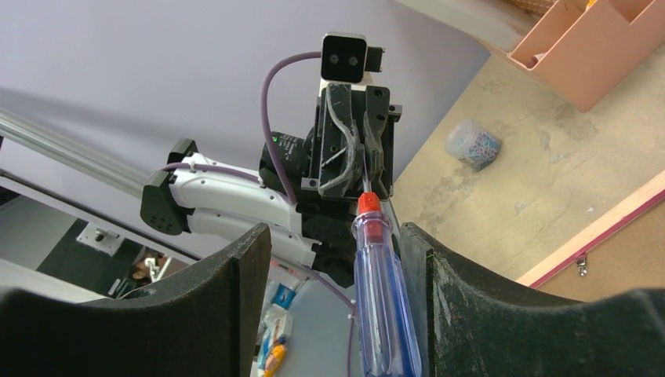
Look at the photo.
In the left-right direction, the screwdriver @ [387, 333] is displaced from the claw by 0.018 meters right.
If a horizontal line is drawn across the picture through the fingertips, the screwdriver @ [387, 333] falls below it.
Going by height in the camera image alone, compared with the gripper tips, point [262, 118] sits higher.
